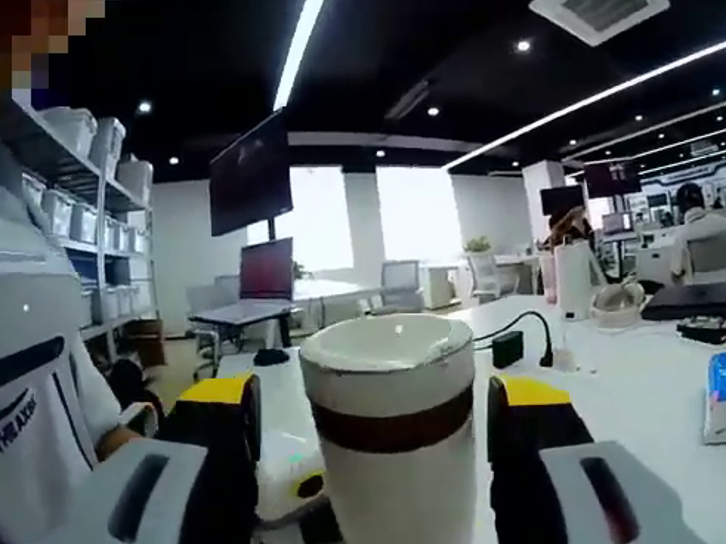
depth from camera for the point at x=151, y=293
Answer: It's about 3.101 metres away.
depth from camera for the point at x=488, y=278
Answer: It's about 3.514 metres away.
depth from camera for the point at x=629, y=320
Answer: It's about 0.543 metres away.
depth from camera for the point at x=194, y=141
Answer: It's about 3.641 metres away.
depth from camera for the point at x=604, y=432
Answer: It's about 0.257 metres away.
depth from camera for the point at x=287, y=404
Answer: It's about 0.530 metres away.
